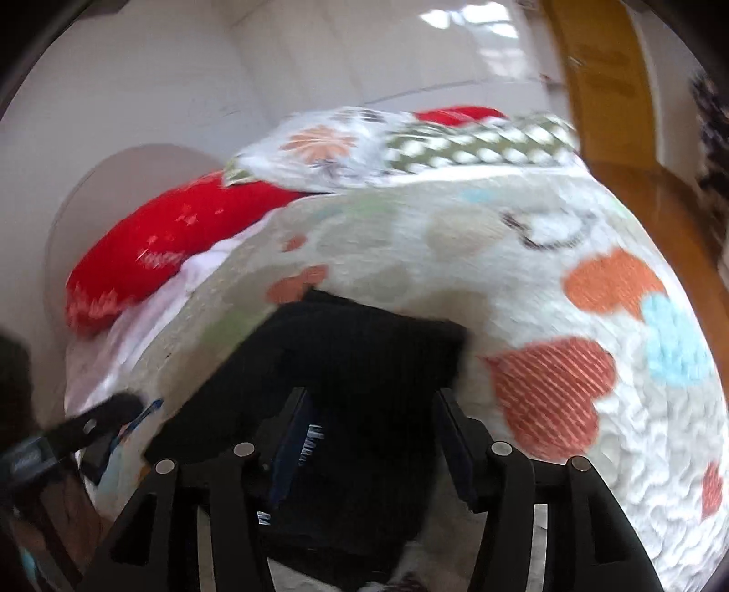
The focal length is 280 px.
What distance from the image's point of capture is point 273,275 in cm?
39.6

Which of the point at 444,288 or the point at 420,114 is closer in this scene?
the point at 444,288

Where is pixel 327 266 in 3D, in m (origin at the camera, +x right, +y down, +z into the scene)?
(-0.051, -0.072, 0.356)

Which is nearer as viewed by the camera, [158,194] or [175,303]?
[175,303]

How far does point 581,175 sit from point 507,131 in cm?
16.0

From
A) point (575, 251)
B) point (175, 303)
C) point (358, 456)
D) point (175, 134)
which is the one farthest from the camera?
point (175, 134)

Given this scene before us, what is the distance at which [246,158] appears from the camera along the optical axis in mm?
581

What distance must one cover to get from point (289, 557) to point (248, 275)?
411 mm

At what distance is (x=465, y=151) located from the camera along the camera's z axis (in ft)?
1.460

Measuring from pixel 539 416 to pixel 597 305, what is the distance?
0.343 ft

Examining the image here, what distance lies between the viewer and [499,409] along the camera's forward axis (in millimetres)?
151

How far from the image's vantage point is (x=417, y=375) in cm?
17.6

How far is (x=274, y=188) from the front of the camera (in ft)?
2.128

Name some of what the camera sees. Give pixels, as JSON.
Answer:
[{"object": "pants", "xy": [365, 364]}]

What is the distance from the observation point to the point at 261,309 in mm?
337

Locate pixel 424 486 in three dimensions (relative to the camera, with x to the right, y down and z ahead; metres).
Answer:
(0.032, 0.090, 0.133)

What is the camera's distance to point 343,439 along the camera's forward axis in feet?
0.500

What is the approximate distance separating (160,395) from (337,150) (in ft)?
2.041
